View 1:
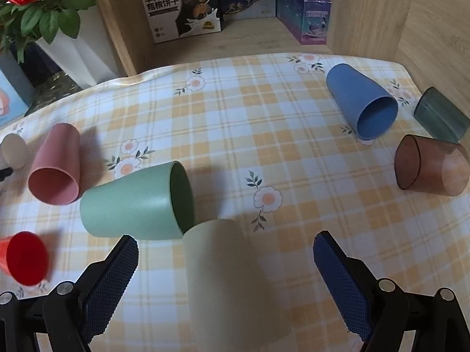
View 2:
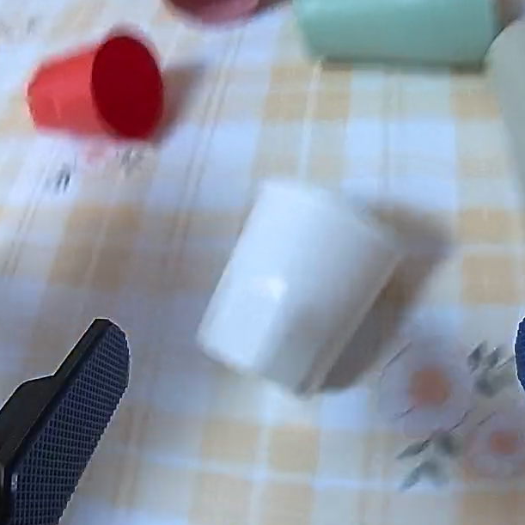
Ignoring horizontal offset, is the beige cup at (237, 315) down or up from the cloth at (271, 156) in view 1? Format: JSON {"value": "down"}
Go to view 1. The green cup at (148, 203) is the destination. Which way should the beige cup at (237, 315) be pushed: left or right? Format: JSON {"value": "left"}
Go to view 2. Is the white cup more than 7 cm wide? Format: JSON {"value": false}
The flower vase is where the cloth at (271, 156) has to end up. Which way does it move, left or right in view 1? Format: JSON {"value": "left"}
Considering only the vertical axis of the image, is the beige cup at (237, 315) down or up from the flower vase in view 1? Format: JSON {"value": "down"}
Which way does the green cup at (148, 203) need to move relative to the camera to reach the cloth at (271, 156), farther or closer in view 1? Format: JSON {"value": "farther"}
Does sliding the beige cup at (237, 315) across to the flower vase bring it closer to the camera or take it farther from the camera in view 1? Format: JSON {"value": "farther"}
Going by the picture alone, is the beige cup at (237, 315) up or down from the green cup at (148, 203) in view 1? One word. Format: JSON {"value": "down"}
